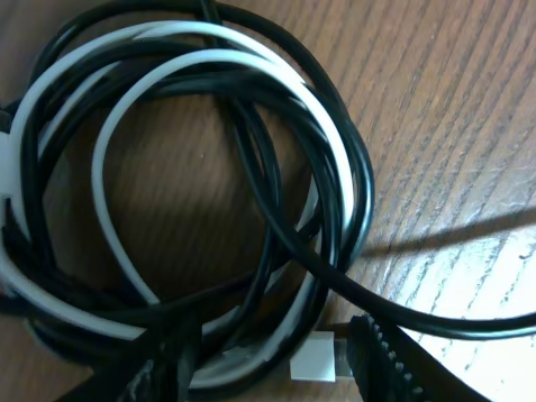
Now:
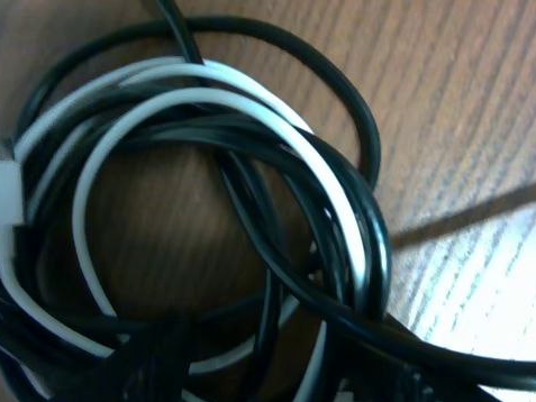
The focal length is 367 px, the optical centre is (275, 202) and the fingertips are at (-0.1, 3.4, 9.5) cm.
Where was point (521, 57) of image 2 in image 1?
[492, 40]
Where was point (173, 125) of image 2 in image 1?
[190, 77]
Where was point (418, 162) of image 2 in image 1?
[399, 129]
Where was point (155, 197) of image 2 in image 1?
[163, 154]
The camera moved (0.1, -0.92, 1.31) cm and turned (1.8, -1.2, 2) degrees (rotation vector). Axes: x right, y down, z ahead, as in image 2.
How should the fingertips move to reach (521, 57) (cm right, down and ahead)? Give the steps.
Same point in image 1: (492, 40)
Lens distortion: small
Without the rotation = (492, 40) rotated by (-1.8, 1.2, -2) degrees = (494, 44)
Parallax in x = 494 - 521 = -27 px
Pixels from centre = 494 - 275 = 219 px
Depth = (focal length × move right - pixels from centre × move ahead) / parallax = (367 × 0.1 - 219 × 1.31) / (-27) = (36.7 - 286.89) / (-27) = -250.19 / (-27) = 9.3 cm
Right of the camera = (x - centre x) × depth / focal length = (521 - 275) × 9.3 / 367 = 6.2 cm
Down from the camera = (y - centre y) × depth / focal length = (57 - 202) × 9.3 / 367 = -3.7 cm
From the fingertips = (right, down, depth) - fingertips = (6.2, -3.7, 9.3) - (-0.1, 3.4, 9.5) = (6.3, -7.1, -0.2) cm
Between the fingers? no
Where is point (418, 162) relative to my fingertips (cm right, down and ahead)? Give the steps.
Same point in image 1: (399, 129)
Lens distortion: small
Without the rotation = (399, 129) rotated by (-1.8, 1.2, -2) degrees = (404, 136)
Parallax in y = 136 - 162 = -26 px
Pixels from centre = 136 - 202 = -66 px
Depth = (focal length × move down - pixels from centre × move ahead) / parallax = (367 × (-0.92) - (-66) × 1.31) / (-26) = (-337.64 - (-86.46)) / (-26) = -251.18 / (-26) = 9.7 cm
Right of the camera = (x - centre x) × depth / focal length = (418 - 275) × 9.7 / 367 = 3.8 cm
Down from the camera = (y - centre y) × depth / focal length = (162 - 202) × 9.7 / 367 = -1.1 cm
From the fingertips = (right, down, depth) - fingertips = (3.8, -1.1, 9.7) - (-0.1, 3.4, 9.5) = (3.9, -4.5, 0.2) cm
Between the fingers? no
